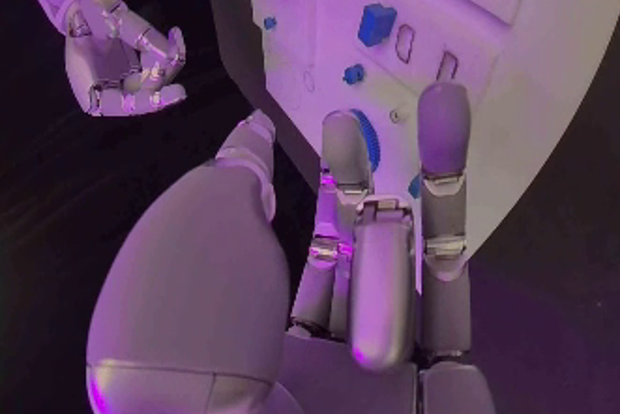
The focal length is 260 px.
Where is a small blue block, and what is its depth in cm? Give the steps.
Pixel: (379, 19)
Edges: (372, 45), (381, 5)
Size in pixels = √((381 − 372)² + (45 − 5)²) = 41 px
Real size ≈ 2.4 cm
Depth = focal length × real size ÷ size in pixels = 260 × 2.4 ÷ 41 = 15.2 cm
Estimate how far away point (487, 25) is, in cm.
10.1
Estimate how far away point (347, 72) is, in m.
0.212
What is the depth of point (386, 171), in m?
0.232
